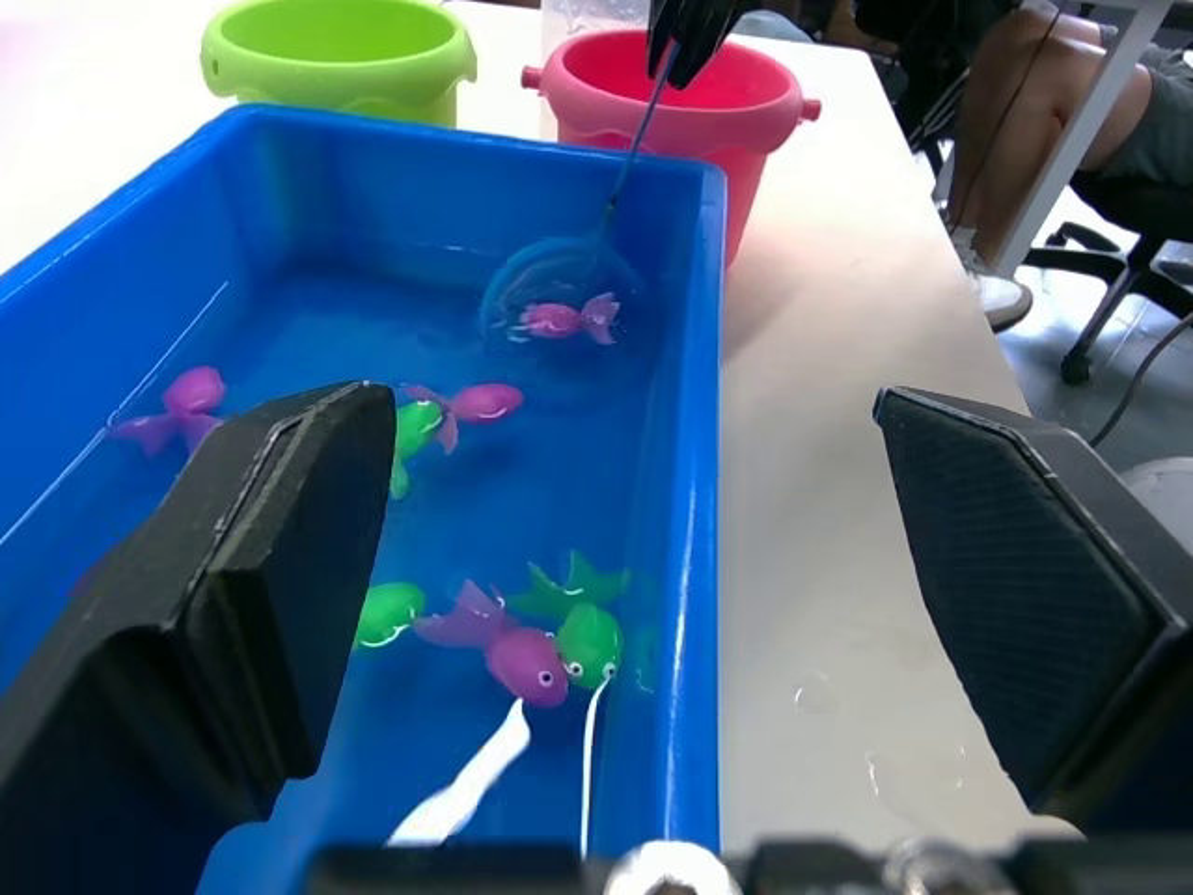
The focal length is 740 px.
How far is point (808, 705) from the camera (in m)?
0.197
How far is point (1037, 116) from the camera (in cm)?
111.0
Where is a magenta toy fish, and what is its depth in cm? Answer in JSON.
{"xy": [519, 653], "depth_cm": 17.7}
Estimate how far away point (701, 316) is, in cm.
20.5
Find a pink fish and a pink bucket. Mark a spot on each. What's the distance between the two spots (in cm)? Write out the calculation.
Pink fish: at (548, 321), depth: about 27.5 cm
Pink bucket: at (752, 122), depth: about 27.6 cm
Offset across the image: about 10.8 cm
Depth offset = 27.6 - 27.5 = 0.1 cm
Total distance = sqrt(offset across the image^2 + depth offset^2) = sqrt(10.8^2 + 0.1^2) = 10.8 cm
